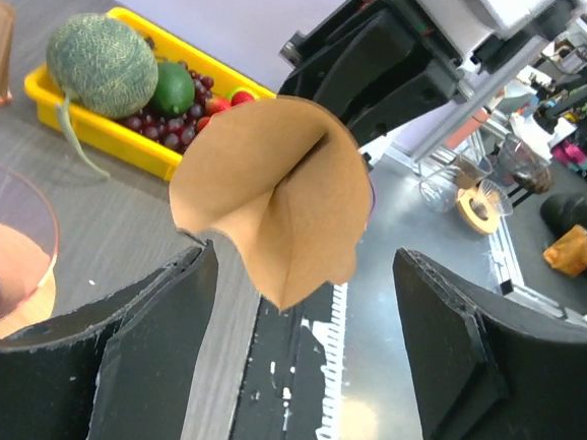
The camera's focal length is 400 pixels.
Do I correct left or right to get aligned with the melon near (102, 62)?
left

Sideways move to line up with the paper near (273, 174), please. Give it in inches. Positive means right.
-0.7

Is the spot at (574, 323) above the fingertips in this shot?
no

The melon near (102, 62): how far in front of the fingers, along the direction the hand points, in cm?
31.8

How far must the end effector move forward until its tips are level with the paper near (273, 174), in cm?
6.5

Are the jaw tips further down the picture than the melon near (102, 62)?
yes

